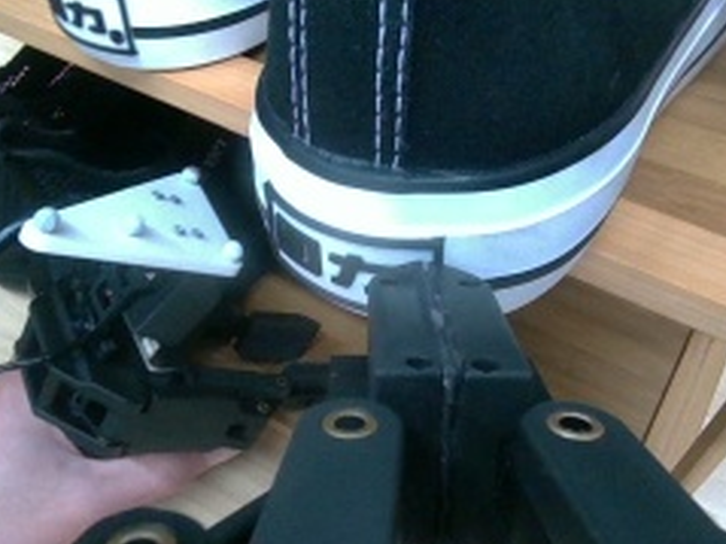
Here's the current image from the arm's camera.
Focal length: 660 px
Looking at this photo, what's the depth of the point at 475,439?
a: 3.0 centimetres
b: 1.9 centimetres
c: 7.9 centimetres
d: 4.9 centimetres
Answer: c
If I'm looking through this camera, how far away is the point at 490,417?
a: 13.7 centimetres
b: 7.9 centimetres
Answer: b
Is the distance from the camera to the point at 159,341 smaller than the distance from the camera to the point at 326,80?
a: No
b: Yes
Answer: a
